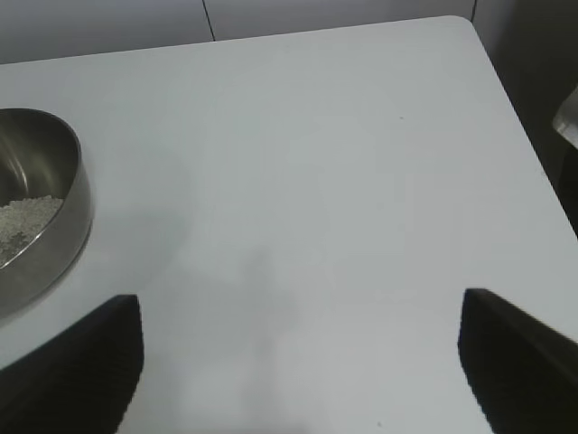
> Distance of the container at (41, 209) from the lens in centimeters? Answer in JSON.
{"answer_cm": 43.4}
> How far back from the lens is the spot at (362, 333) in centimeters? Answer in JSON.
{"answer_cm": 32.8}
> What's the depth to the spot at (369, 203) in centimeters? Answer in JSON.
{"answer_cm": 40.8}
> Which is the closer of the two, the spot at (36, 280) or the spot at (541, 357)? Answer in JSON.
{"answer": "spot at (541, 357)"}
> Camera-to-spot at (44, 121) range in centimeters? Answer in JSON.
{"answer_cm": 42.9}
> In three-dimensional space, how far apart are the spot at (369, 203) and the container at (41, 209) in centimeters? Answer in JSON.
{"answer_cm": 30.2}
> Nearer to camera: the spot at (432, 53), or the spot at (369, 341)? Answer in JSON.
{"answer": "spot at (369, 341)"}
